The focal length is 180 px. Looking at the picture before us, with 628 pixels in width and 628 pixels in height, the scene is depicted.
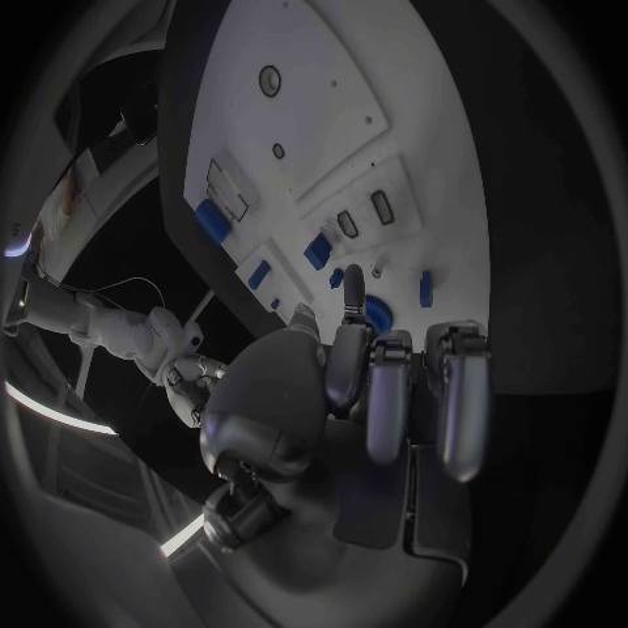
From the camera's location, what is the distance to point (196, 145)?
6.77 inches

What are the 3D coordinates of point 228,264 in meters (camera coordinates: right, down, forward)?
(-0.203, -0.091, 0.374)

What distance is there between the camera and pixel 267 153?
140 mm

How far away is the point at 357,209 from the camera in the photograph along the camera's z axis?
0.459 ft

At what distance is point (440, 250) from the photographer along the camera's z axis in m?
0.13

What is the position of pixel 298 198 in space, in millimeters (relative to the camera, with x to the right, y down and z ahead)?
(-18, -91, 161)

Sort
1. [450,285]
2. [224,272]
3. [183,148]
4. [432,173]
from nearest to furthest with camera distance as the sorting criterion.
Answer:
[432,173]
[450,285]
[183,148]
[224,272]

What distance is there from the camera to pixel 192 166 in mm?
202

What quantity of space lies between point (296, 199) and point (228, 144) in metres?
0.10

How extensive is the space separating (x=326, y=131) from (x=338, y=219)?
0.06 metres

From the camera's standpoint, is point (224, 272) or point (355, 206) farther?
point (224, 272)

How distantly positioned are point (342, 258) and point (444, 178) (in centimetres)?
12.4

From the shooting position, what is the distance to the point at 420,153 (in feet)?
0.30

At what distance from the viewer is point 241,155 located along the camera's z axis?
15.8 cm

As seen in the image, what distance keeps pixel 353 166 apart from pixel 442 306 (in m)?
0.14

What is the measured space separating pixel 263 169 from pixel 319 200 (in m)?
0.07

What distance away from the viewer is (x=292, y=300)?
291 mm

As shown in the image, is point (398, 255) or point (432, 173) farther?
point (398, 255)

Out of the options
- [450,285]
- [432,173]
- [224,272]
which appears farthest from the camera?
[224,272]

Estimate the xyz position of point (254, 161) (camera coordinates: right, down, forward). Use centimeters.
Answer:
(-6.7, -13.1, 15.8)

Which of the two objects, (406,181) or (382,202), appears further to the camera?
(382,202)

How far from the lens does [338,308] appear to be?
0.874ft

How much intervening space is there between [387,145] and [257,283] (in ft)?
0.68
